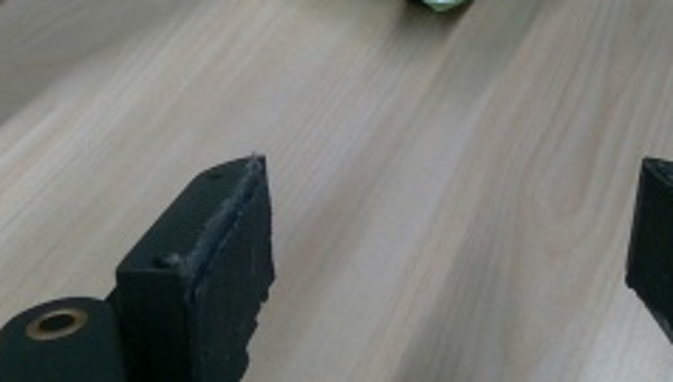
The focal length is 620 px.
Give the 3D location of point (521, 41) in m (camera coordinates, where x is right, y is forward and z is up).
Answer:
(0.069, 0.222, 0.056)

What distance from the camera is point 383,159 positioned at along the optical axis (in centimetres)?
19.2

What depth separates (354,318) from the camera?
16.4cm

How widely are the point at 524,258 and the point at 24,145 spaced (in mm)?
154

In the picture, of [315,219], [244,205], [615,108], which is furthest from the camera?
[615,108]

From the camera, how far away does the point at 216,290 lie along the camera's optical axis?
7.7 centimetres

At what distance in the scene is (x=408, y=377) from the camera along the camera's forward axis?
15.4 cm

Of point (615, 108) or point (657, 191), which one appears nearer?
point (657, 191)

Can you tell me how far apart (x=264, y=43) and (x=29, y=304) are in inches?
4.36

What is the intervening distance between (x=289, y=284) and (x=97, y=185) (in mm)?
66

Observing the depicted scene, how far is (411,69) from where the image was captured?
213 mm

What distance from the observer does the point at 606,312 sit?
162 mm

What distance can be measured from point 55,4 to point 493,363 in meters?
0.198

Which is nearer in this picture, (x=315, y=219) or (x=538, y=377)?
(x=538, y=377)

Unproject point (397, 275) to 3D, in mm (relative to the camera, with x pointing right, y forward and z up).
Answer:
(17, 170, -23)

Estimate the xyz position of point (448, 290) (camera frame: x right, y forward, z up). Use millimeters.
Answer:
(31, 167, -27)

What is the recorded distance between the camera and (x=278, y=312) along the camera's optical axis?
16.5cm

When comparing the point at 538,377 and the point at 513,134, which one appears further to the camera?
the point at 513,134

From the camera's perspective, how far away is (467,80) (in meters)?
0.210

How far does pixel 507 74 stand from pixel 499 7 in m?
0.037

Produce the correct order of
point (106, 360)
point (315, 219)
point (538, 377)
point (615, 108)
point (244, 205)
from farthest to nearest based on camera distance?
point (615, 108) → point (315, 219) → point (538, 377) → point (244, 205) → point (106, 360)

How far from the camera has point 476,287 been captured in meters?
0.167
